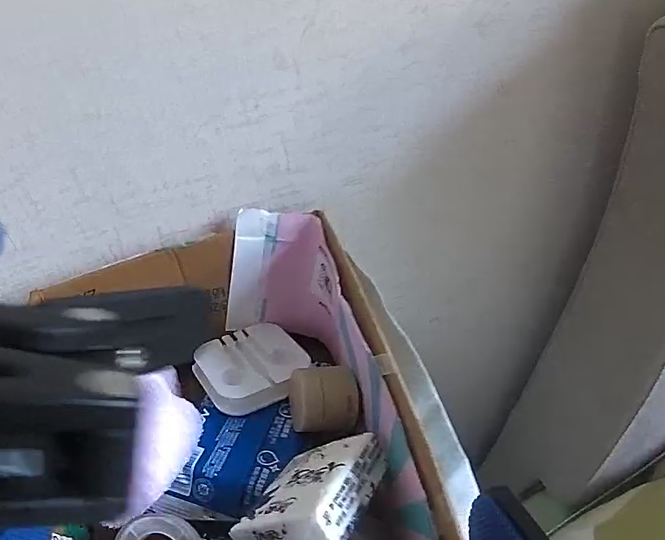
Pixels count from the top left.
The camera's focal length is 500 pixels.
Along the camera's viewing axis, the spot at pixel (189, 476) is 7.7 inches out.
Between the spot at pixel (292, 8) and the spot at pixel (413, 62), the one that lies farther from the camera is the spot at pixel (413, 62).
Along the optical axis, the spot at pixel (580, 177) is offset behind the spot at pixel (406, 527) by 5.4 inches.
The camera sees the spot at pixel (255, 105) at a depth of 8.3 inches.
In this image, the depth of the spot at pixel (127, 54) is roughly 7.0 inches.
